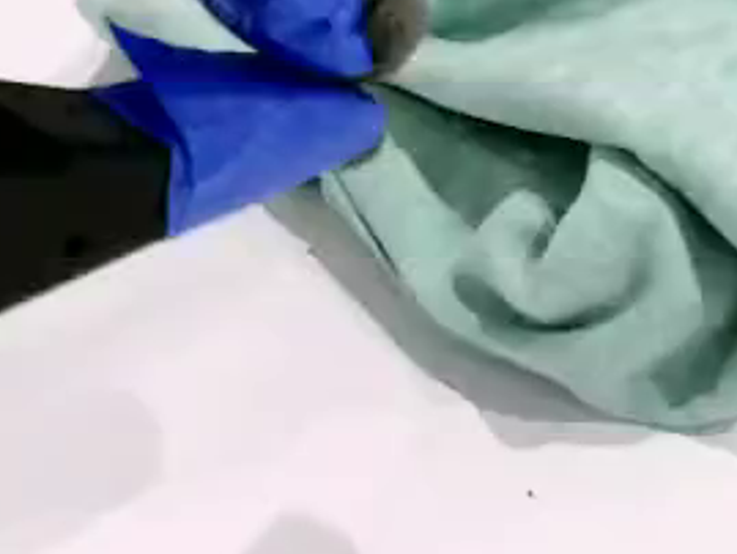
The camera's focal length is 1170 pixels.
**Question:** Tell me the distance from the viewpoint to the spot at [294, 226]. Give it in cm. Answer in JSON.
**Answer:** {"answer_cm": 17.2}

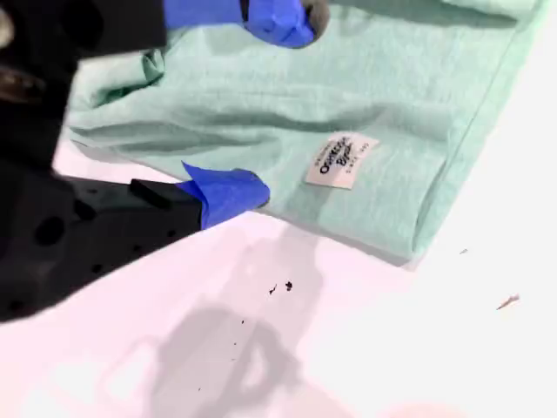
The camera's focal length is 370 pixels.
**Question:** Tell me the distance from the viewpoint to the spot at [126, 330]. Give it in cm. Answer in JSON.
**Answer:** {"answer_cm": 14.5}

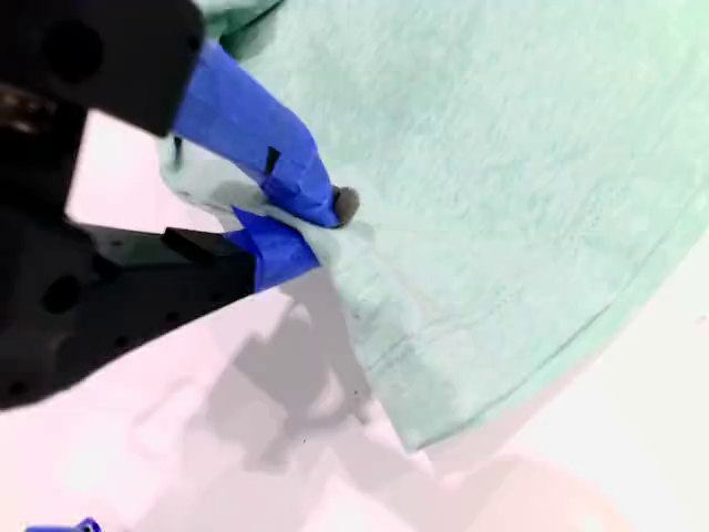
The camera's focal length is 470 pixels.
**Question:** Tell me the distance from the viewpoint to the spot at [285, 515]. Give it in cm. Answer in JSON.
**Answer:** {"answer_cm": 12.3}

